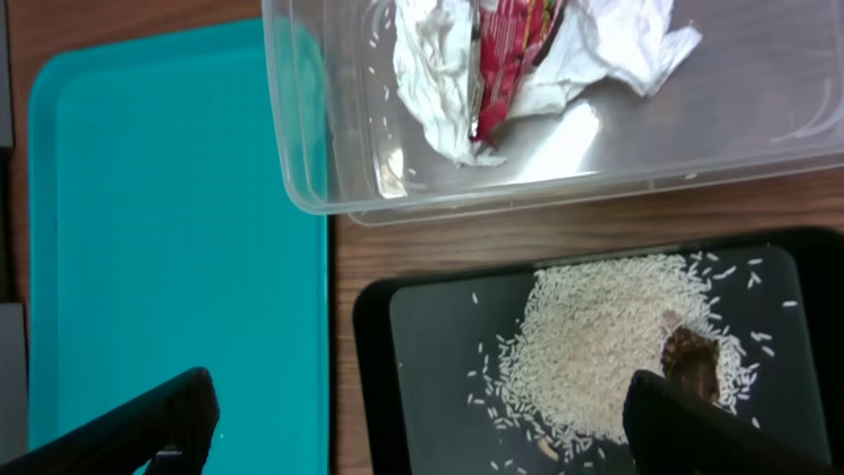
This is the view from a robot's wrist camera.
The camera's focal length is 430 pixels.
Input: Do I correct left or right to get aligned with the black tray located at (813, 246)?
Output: Right
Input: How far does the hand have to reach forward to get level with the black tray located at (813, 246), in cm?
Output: 13.8 cm
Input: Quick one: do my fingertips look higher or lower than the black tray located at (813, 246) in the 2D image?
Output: Lower
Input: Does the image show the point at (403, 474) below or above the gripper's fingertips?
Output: Below
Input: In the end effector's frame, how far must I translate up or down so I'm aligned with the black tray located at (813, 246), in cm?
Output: 3.0 cm down
